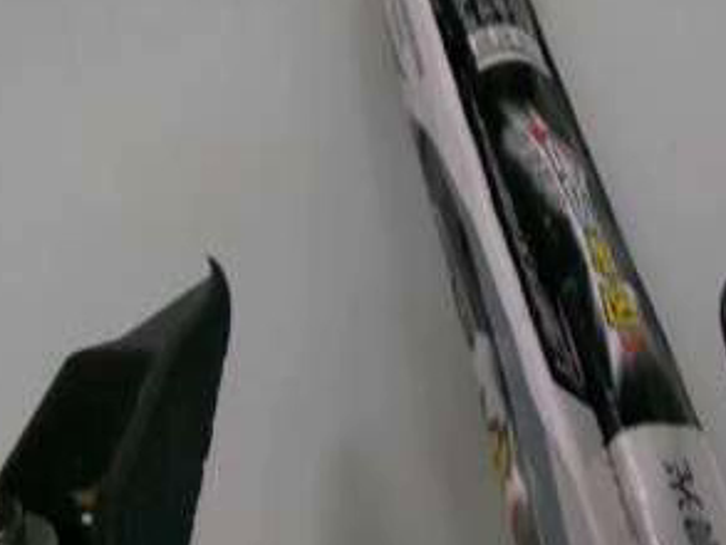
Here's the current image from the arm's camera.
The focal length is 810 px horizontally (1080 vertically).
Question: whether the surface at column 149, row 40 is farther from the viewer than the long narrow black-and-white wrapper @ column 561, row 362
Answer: Yep.

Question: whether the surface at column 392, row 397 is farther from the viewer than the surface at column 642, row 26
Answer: Nope.

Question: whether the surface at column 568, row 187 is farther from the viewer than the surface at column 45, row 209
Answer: Nope.

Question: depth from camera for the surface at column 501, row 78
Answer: Roughly 155 mm.

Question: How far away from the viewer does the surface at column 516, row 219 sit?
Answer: Roughly 140 mm.

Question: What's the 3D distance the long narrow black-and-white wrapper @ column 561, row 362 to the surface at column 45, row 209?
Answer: Roughly 130 mm.

